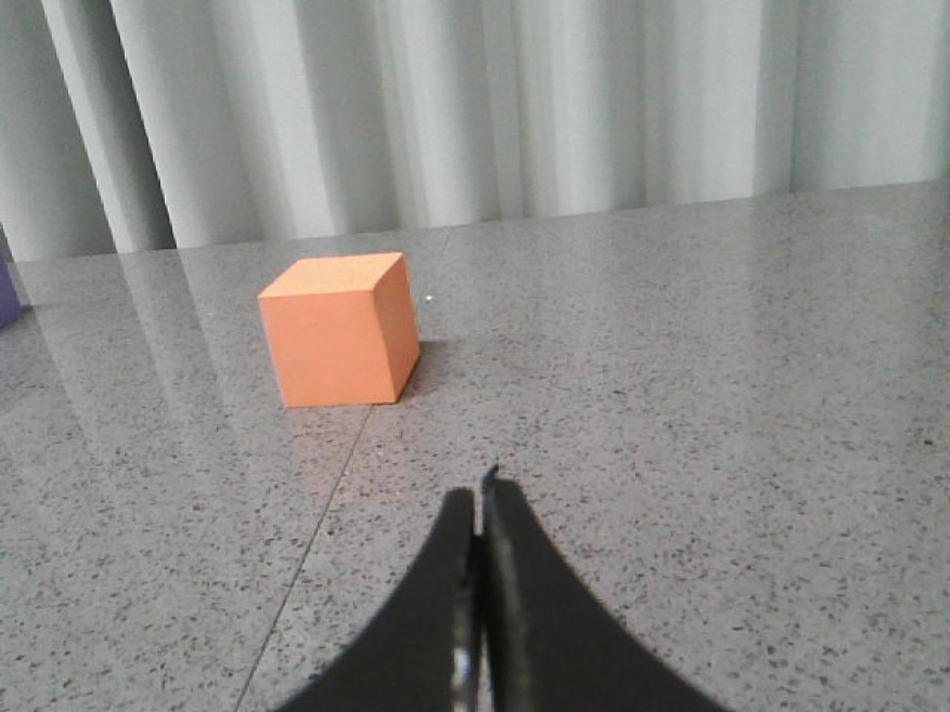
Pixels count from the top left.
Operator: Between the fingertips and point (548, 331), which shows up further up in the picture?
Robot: Point (548, 331) is further up in the picture.
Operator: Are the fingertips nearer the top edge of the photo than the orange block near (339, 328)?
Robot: No.
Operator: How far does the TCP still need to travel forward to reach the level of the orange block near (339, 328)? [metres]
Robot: 0.240m.
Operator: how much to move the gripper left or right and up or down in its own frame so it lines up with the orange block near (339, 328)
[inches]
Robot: Move the gripper 2.7in to the left and 2.0in down.
